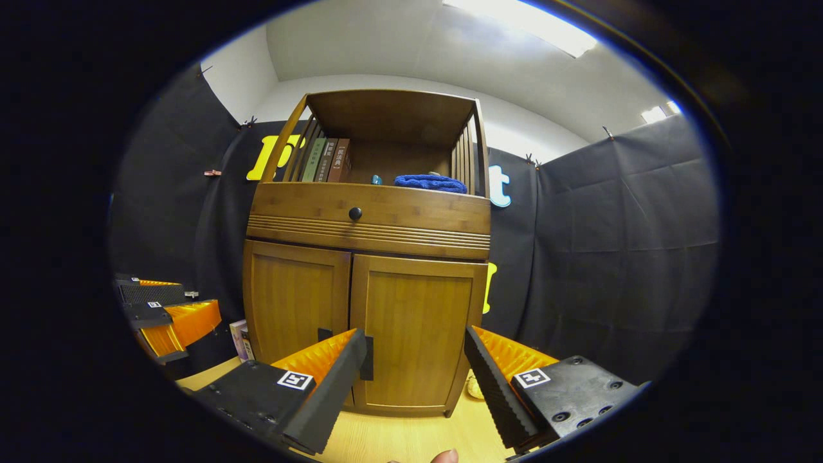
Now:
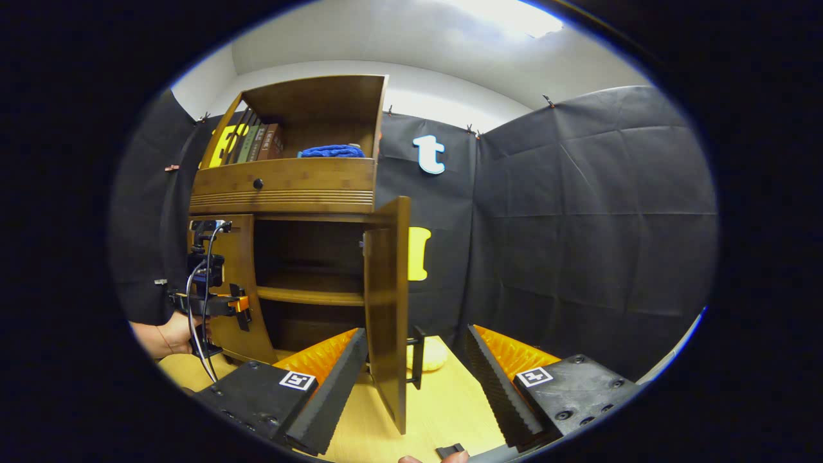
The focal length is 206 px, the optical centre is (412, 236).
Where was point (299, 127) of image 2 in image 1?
[367, 145]
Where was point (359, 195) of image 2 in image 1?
[477, 239]
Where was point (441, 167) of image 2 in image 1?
[507, 200]
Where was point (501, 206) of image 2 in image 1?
[565, 240]
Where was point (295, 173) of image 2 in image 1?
[402, 206]
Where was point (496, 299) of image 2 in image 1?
[554, 331]
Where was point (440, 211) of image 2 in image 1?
[505, 246]
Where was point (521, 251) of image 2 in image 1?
[583, 285]
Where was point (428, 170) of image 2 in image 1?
[497, 203]
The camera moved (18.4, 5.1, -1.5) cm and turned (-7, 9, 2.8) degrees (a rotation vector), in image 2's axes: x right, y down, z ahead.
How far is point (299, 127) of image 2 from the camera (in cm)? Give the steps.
In image 1: (367, 145)
Lens distortion: too large to triangulate
Depth by eye ~ 72.7 cm
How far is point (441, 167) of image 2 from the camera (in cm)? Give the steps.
In image 1: (507, 200)
Lens distortion: too large to triangulate
Depth by eye ~ 108.9 cm
